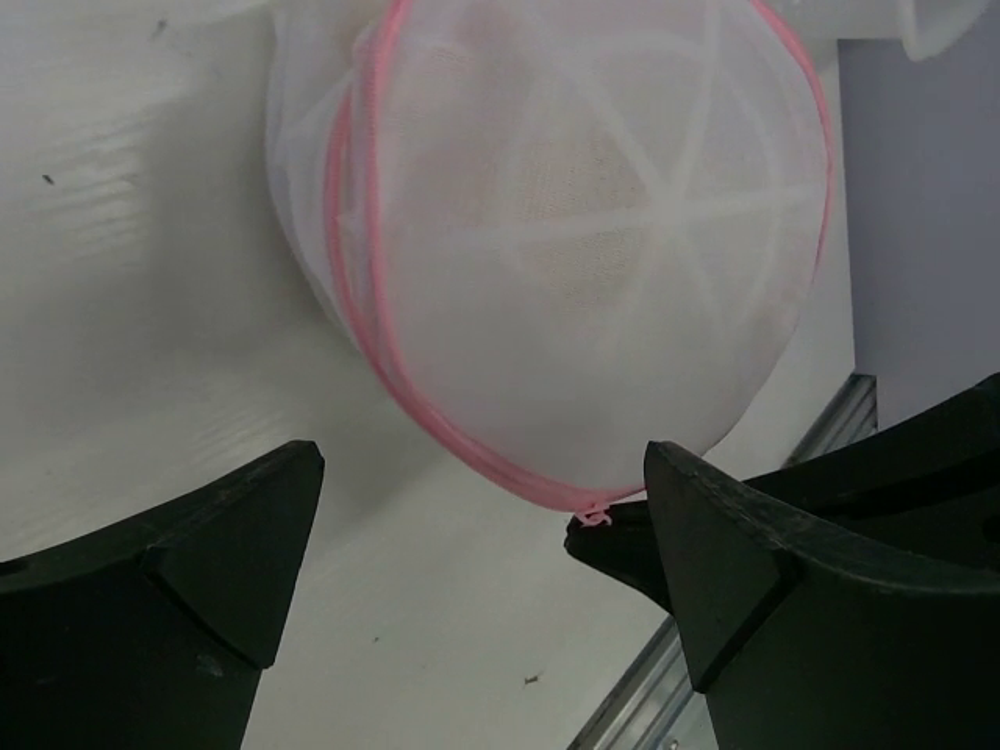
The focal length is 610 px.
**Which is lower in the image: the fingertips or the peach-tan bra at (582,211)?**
the fingertips

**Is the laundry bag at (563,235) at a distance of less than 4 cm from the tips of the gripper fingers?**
no

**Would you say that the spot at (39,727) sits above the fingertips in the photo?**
no

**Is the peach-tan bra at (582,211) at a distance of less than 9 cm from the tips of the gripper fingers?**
yes

